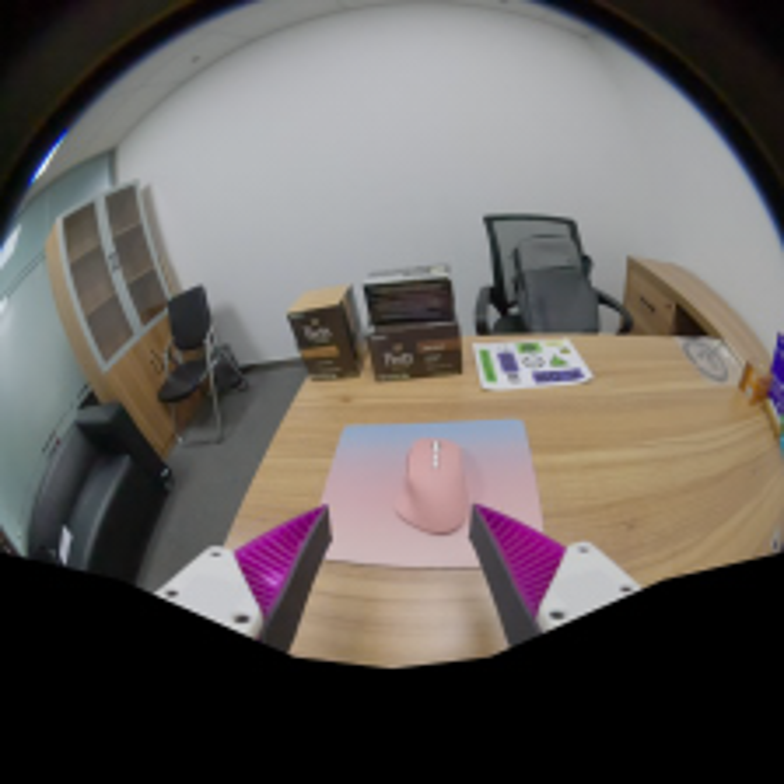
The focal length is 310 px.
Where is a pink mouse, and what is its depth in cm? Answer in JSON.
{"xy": [435, 495], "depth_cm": 30.8}
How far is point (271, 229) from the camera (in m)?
1.53
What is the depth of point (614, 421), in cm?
36.2
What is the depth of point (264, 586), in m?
0.08
